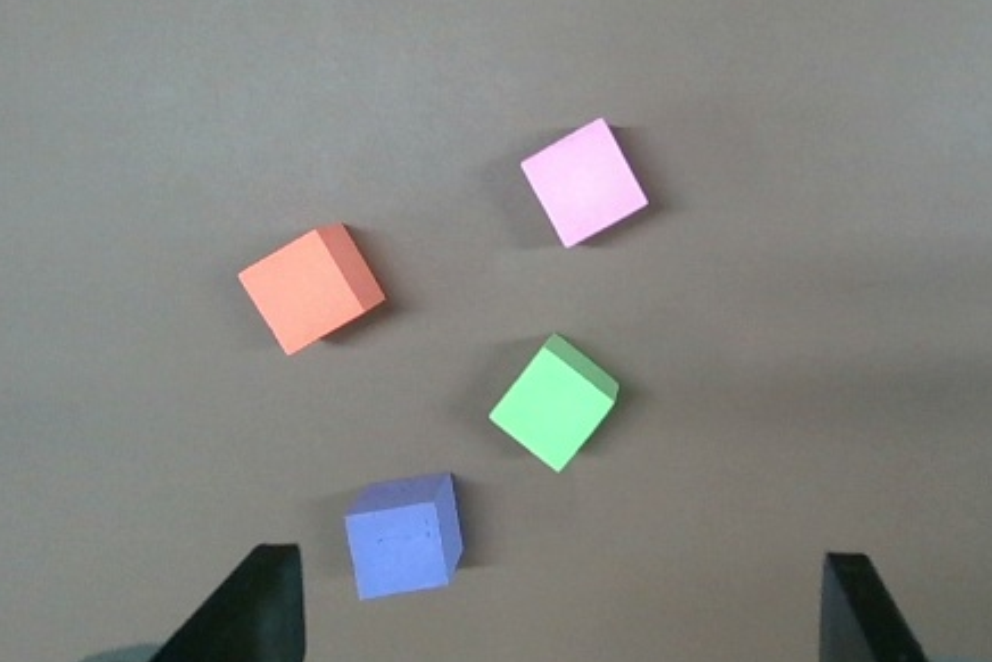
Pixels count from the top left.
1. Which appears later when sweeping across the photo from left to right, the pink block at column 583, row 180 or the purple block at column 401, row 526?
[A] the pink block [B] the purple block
[A]
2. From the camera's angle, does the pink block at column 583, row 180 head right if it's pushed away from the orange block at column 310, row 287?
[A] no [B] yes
[B]
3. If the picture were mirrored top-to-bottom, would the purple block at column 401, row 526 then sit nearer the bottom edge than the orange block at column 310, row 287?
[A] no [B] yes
[A]
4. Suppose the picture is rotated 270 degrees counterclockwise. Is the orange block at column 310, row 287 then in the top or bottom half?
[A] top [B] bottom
[A]
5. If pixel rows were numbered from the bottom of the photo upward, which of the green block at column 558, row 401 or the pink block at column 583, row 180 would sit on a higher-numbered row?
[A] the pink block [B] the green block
[A]
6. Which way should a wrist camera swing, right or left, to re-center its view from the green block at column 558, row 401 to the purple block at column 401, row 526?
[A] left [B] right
[A]
